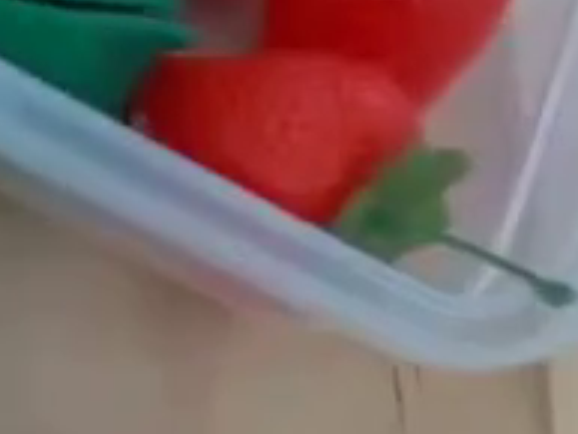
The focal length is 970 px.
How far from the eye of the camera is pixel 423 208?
0.134 m

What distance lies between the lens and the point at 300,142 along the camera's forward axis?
0.129 m

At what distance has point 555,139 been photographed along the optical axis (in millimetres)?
200

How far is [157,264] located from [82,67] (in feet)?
0.133

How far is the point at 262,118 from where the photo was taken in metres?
0.129

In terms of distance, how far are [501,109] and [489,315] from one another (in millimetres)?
89

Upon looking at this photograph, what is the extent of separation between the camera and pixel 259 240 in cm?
10.7

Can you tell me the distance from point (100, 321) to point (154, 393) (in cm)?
1.4

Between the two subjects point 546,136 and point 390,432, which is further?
point 546,136

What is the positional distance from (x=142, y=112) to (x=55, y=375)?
4.2 cm

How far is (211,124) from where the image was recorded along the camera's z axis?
12.9cm

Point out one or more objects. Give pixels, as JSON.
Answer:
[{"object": "tupperware", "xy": [564, 148]}]

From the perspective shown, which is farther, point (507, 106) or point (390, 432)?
point (507, 106)

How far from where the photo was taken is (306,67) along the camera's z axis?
0.134 m

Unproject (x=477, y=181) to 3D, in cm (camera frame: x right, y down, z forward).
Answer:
(3.3, -0.6, 18.9)

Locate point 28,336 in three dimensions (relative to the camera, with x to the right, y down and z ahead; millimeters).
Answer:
(-39, 18, 142)

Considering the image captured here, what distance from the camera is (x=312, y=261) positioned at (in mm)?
108
